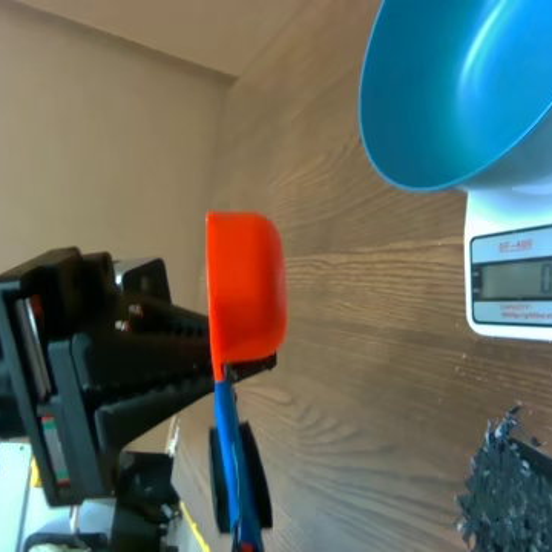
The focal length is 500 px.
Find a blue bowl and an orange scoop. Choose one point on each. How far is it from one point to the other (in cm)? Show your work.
Blue bowl: at (476, 62), depth ≈ 30.9 cm
Orange scoop: at (244, 262), depth ≈ 17.9 cm
Offset in the image plane ≈ 19.4 cm
Depth offset = 30.9 − 17.9 = 13.0 cm
Straight-line distance = √(offset in the image plane² + depth offset²) = √(19.4² + 13.0²) = 23.4 cm
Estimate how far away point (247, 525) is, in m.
0.113
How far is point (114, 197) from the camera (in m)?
0.950
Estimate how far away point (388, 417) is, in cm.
40.2
